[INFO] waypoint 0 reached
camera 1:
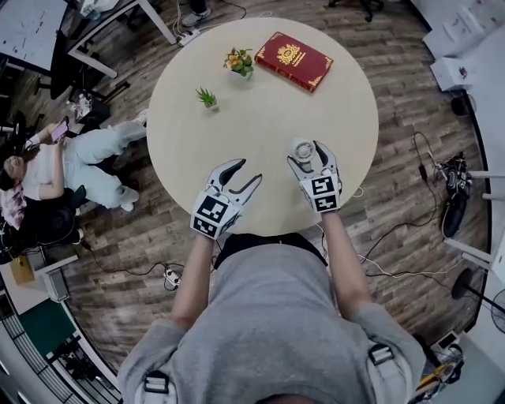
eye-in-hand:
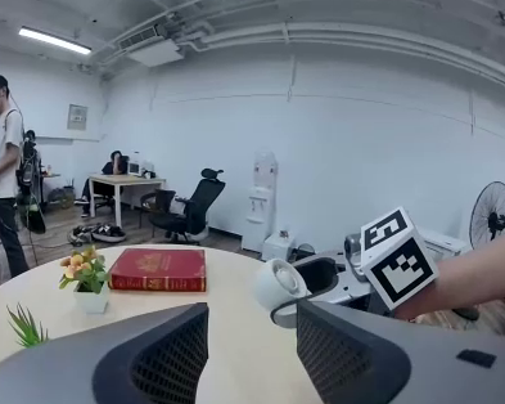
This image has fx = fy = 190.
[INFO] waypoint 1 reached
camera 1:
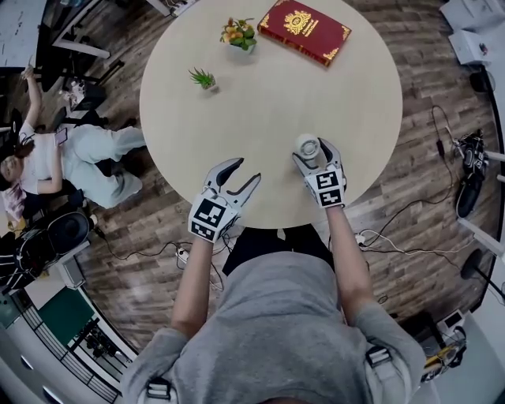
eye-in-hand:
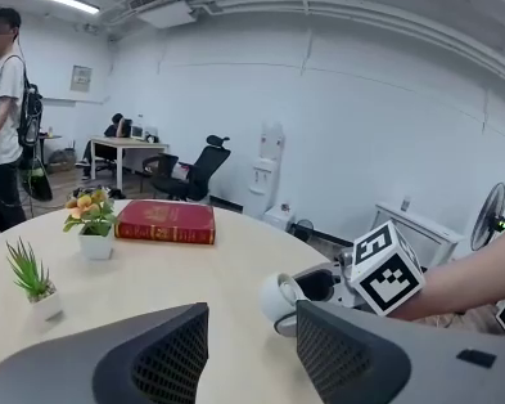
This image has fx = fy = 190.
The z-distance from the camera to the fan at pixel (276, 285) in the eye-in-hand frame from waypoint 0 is 0.22 m.
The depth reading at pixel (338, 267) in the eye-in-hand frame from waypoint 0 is 0.25 m.
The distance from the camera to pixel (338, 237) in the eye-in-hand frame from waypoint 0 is 2.41 m.
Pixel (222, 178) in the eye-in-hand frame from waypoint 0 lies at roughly 2.90 m from the camera.
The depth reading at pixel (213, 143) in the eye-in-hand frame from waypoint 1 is 2.32 m.
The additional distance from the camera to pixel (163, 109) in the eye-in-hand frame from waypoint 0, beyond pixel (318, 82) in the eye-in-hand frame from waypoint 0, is 0.91 m.
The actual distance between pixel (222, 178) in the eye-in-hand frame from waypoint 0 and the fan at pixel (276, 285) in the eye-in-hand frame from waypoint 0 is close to 2.76 m.
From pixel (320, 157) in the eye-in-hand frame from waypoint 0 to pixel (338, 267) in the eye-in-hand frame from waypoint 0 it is 2.36 m.
